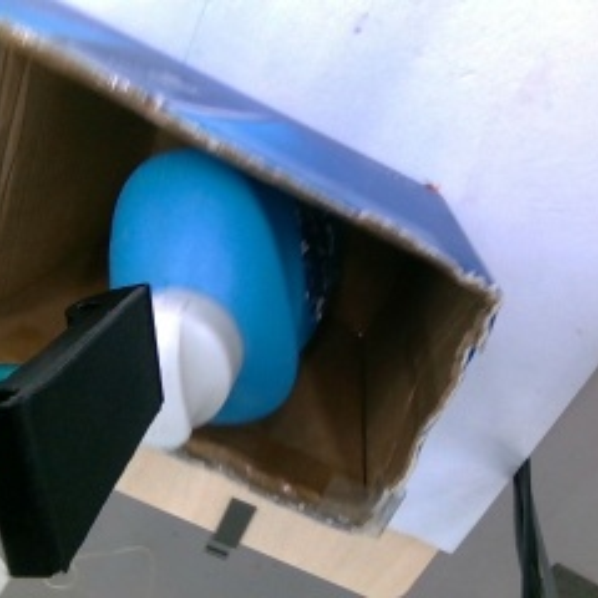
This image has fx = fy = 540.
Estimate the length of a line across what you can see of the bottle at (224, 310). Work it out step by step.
Physical size ≈ 8.1 cm
Opposite edges: (189, 149), (249, 419)
Apparent size = √((249 − 189)² + (419 − 149)²) = 277 px
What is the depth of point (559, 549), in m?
1.240
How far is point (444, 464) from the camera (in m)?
0.372
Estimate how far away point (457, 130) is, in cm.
29.3
